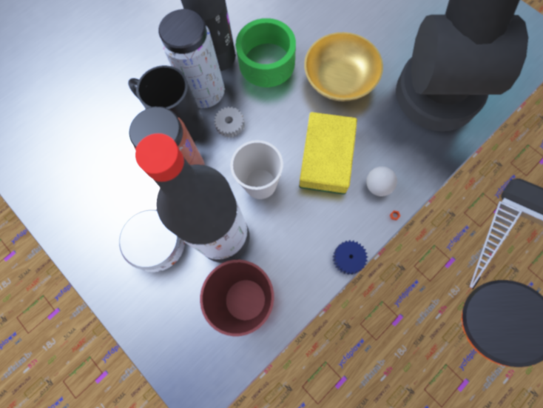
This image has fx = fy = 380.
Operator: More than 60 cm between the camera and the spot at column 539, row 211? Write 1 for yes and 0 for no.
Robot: 0
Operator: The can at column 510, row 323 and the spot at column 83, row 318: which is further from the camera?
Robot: Out of the can at column 510, row 323 and the spot at column 83, row 318, the one further from the camera is the spot at column 83, row 318.
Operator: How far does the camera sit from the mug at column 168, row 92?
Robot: The distance between the camera and the mug at column 168, row 92 comes out to 56.8 cm.
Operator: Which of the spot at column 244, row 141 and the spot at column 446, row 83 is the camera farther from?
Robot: As for the spot at column 244, row 141 and the spot at column 446, row 83, the farther away is the spot at column 244, row 141.
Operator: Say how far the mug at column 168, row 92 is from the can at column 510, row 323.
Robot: Going straight from the mug at column 168, row 92 to the can at column 510, row 323 covers 52.1 cm.
